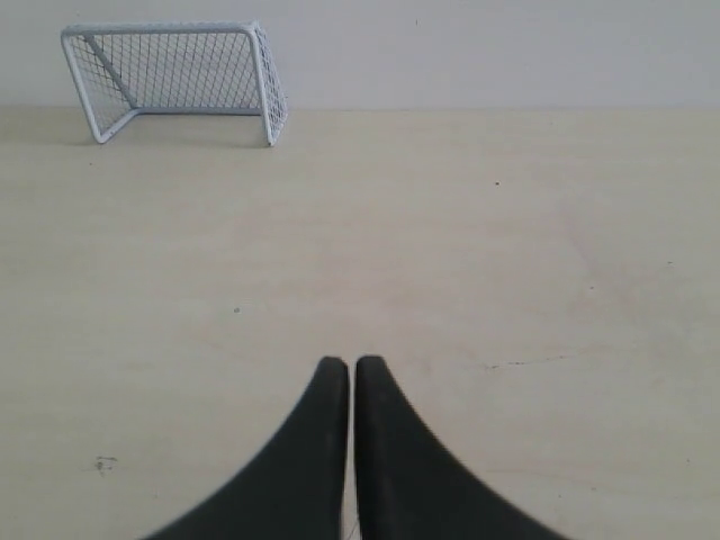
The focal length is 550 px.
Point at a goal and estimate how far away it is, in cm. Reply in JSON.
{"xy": [181, 68], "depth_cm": 63.7}
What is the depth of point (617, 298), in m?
0.384
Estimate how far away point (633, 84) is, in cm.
61.0
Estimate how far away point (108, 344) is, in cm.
37.2
